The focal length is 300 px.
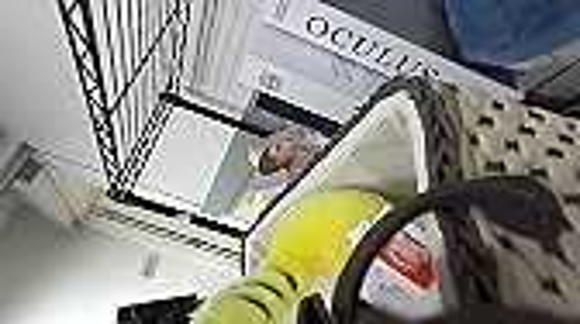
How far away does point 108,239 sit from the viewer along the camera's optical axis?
8.559 feet

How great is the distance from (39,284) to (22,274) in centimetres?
15.6

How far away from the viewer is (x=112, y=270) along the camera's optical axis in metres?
2.526

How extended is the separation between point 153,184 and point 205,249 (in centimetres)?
131.7

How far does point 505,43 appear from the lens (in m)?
0.244

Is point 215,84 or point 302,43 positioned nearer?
point 302,43

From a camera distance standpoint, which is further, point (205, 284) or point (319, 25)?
point (205, 284)

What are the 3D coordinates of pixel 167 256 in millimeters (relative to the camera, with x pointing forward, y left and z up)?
(2672, 1015, -820)

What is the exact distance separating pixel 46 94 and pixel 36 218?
1998mm

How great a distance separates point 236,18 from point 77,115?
0.846m

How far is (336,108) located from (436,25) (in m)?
0.125

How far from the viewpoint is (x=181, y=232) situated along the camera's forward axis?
2658mm

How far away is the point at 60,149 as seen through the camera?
1437 mm

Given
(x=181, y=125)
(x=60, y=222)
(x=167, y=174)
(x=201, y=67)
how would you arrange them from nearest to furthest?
(x=201, y=67) → (x=181, y=125) → (x=167, y=174) → (x=60, y=222)

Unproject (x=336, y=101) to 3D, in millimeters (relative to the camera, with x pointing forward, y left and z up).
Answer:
(313, -57, 66)

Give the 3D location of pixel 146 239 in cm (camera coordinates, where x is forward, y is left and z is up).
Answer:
(258.9, 116.2, -64.6)

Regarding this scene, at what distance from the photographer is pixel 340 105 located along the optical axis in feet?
1.043

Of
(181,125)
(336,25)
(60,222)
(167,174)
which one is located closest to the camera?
(336,25)

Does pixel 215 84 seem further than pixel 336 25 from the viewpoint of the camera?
Yes

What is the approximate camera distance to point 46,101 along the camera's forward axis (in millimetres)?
1115

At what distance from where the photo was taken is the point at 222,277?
107.64 inches

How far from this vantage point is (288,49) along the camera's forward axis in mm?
298

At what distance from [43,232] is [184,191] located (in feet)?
6.051
